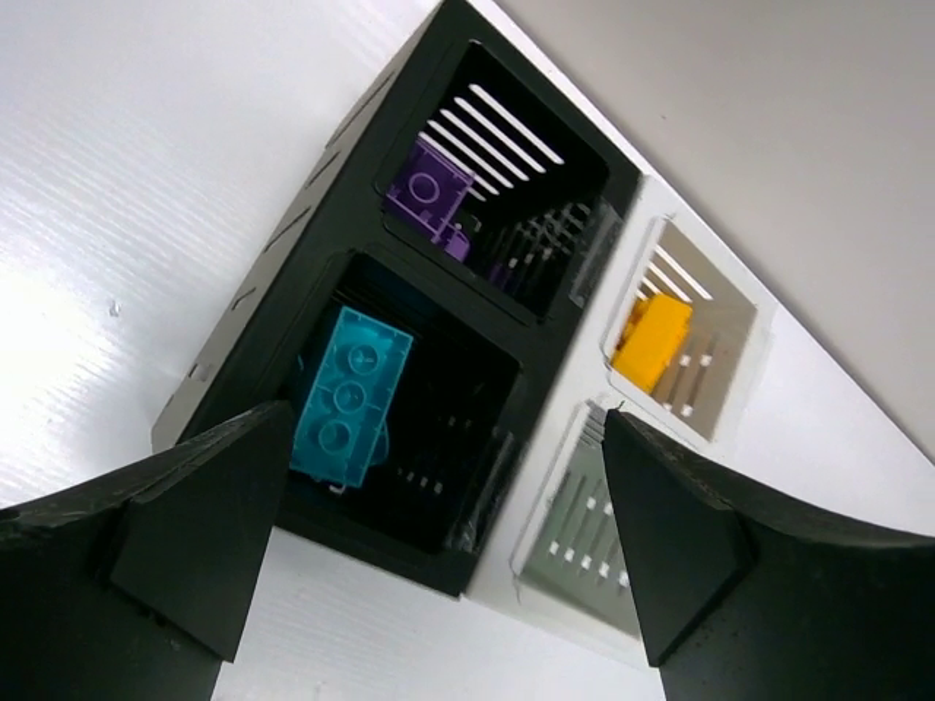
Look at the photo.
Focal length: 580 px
Is the yellow lego at <658, 324> less than 20 centimeters from where the fingers end? Reply YES or NO.
YES
Is the purple lego at <430, 186> less than 20 centimeters from where the fingers end? Reply YES or NO.
YES
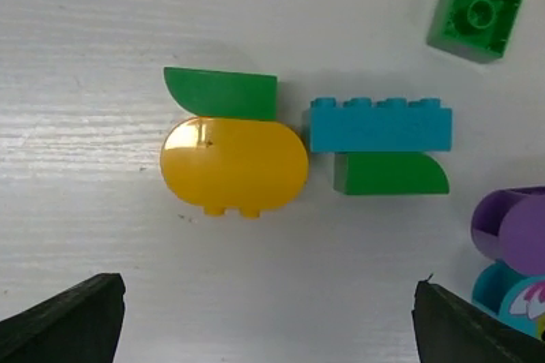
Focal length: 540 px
Is the yellow rounded lego at <221, 164> less than 5.4 centimeters from where the fingers end? Reply YES or NO.
NO
Is the green lego at <480, 6> less than 8 centimeters from where the fingers end? Reply YES or NO.
NO
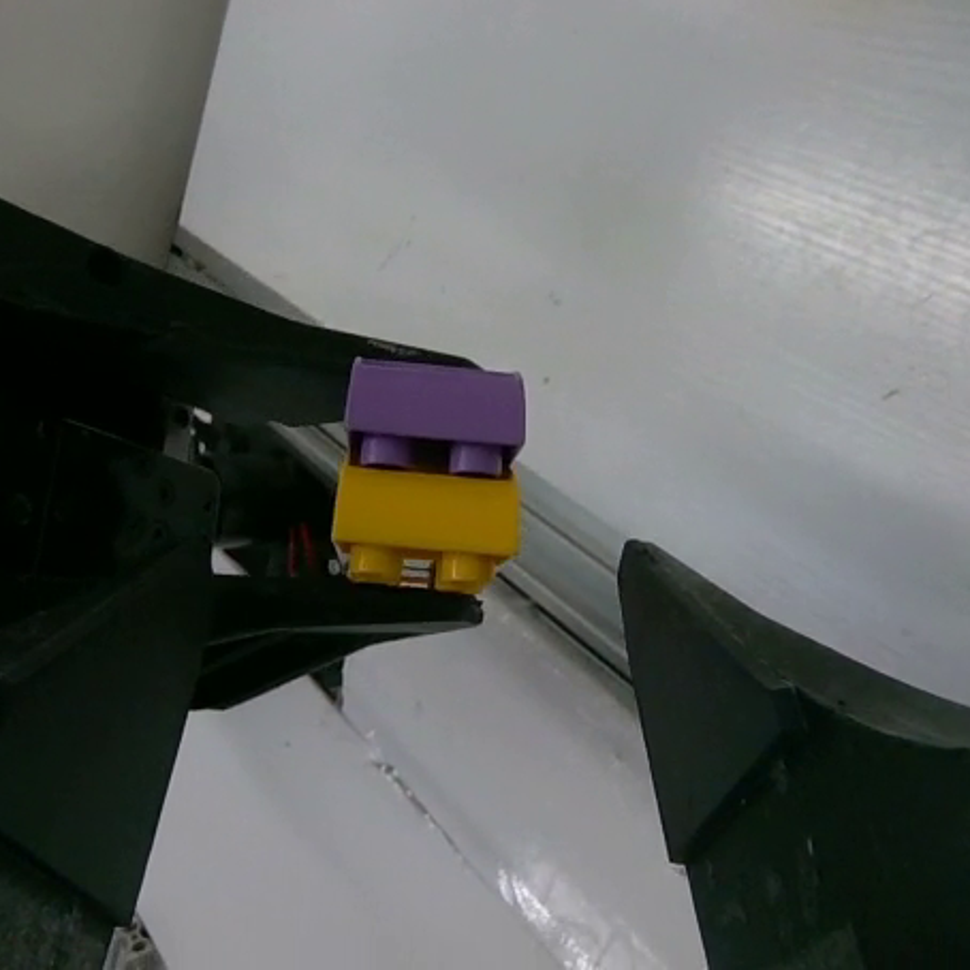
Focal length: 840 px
Is the yellow lego at <407, 526> less than 2 centimeters from where the fingers end? Reply YES or NO.
YES
